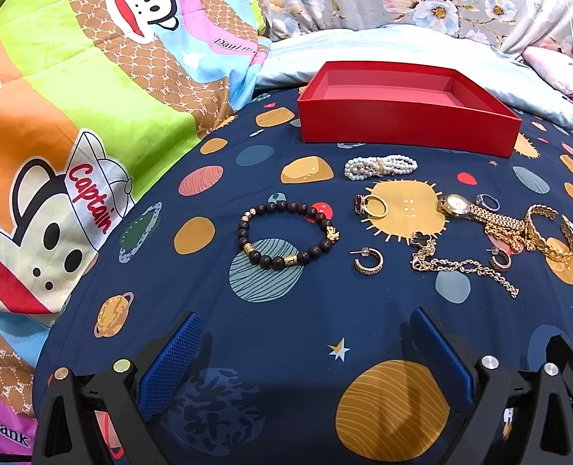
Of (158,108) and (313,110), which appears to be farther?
(158,108)

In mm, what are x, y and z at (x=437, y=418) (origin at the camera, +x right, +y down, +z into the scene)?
(68, 86, 78)

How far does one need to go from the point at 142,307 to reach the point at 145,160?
0.186m

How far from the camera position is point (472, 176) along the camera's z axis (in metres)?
0.182

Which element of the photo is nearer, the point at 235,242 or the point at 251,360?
the point at 251,360

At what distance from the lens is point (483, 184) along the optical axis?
0.566 ft

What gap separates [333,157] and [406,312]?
159mm

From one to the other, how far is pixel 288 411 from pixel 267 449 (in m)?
0.023

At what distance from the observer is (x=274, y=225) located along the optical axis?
7.13 inches

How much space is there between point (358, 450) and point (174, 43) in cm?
61.7

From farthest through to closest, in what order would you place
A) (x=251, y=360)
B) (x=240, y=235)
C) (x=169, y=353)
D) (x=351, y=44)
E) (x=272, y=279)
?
(x=351, y=44)
(x=240, y=235)
(x=272, y=279)
(x=251, y=360)
(x=169, y=353)

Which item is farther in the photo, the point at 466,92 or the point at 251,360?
the point at 466,92

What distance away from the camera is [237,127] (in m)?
0.333

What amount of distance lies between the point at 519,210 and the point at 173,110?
0.415m

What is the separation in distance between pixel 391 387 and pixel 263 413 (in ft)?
0.201

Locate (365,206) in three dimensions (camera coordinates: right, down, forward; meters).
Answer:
(0.055, -0.018, 0.173)

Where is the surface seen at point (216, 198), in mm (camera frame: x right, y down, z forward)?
(-62, -30, 217)

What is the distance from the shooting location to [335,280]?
14.2cm

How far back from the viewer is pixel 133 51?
0.282 m

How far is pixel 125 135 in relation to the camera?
23.0 cm

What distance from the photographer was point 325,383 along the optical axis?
0.338ft

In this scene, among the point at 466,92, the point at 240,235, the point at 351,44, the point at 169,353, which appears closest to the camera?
the point at 169,353

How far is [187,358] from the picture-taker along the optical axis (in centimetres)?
9.7
